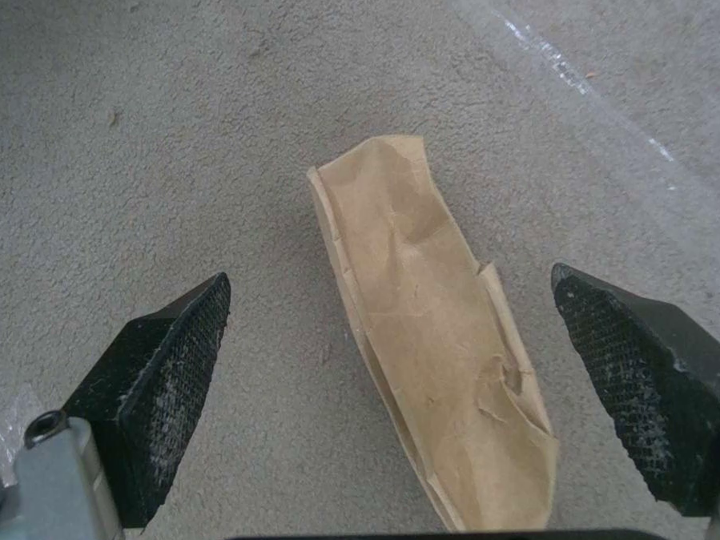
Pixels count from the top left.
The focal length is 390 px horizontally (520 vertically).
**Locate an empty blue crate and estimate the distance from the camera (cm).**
No empty blue crate visible.

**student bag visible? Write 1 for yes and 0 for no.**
0

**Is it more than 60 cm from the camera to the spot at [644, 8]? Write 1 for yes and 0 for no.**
0

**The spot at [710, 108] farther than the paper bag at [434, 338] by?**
7.9 cm.

